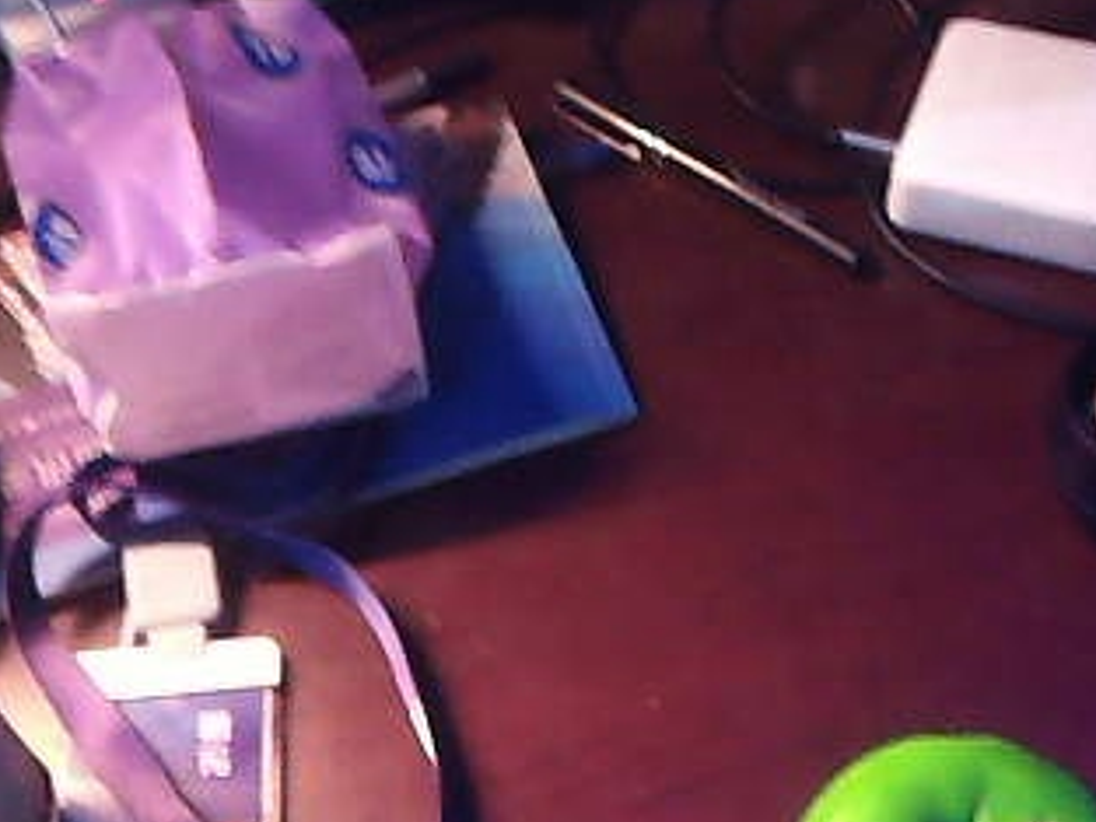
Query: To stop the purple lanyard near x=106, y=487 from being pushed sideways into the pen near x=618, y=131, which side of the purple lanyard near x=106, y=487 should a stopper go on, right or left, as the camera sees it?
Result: right
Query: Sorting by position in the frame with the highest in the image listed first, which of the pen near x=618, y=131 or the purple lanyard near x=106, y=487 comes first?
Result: the pen
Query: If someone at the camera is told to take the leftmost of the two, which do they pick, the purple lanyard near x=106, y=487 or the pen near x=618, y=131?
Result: the purple lanyard
